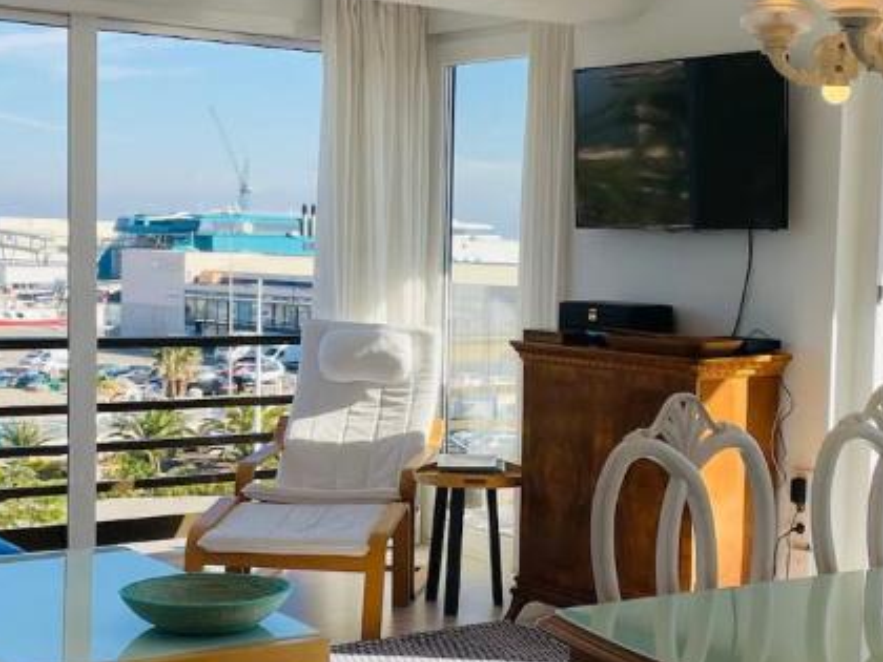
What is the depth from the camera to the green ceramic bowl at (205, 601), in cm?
376.4
